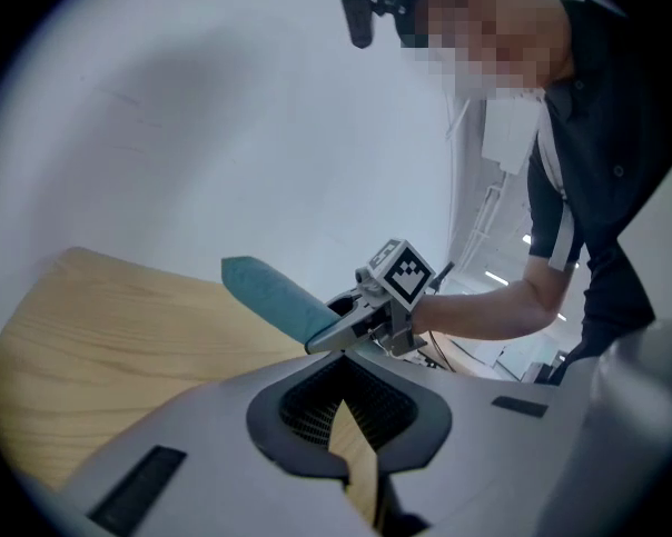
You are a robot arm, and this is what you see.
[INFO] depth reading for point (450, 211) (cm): 181
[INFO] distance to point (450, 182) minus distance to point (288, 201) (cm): 94
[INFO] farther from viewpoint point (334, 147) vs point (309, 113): point (334, 147)
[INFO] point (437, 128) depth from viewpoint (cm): 74
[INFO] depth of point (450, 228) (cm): 226
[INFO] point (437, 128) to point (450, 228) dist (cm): 192
